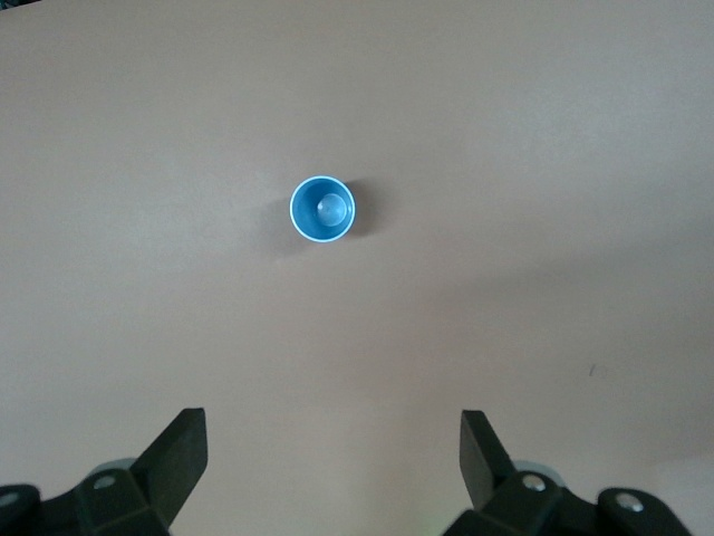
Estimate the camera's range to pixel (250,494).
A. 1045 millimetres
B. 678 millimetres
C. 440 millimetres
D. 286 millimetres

B. 678 millimetres

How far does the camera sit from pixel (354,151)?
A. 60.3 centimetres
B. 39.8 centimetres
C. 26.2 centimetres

A. 60.3 centimetres

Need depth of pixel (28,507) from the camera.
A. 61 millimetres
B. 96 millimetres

B. 96 millimetres

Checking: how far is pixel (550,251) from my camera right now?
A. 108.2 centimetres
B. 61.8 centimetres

B. 61.8 centimetres

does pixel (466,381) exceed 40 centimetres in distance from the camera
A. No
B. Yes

B. Yes

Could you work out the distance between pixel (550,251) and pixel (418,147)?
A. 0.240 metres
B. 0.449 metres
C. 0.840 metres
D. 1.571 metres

A. 0.240 metres

